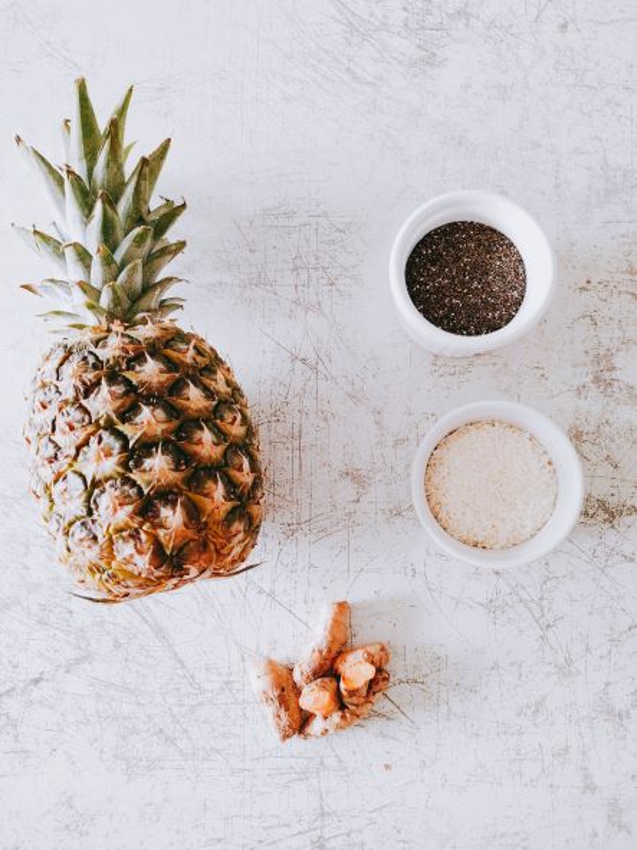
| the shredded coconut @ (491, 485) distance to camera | 713 mm. |
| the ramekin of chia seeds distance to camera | 706 mm. |
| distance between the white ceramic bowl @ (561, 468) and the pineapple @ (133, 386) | 237 mm. |
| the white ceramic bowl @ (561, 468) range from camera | 712 mm. |
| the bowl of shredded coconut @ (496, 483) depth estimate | 713 mm. |
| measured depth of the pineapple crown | 622 mm. |
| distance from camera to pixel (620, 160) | 739 mm. |
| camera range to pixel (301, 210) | 741 mm. |
